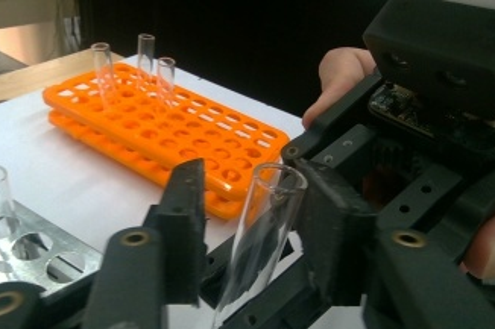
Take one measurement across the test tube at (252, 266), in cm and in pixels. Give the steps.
Physical size ≈ 1.3 cm
Opposite edges: (232, 260), (272, 272)
Size in the image = √((272 - 232)² + (272 - 260)²) = 42 px
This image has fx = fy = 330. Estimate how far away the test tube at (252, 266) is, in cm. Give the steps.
Distance from the camera = focal length × physical size / size in the image = 330 × 1.3 / 42 = 10.2 cm
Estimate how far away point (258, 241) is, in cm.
8.3
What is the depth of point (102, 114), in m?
0.324
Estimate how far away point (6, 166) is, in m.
0.317
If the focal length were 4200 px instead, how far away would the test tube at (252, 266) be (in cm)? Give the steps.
Distance from the camera = focal length × physical size / size in the image = 4200 × 1.3 / 42 = 130.0 cm
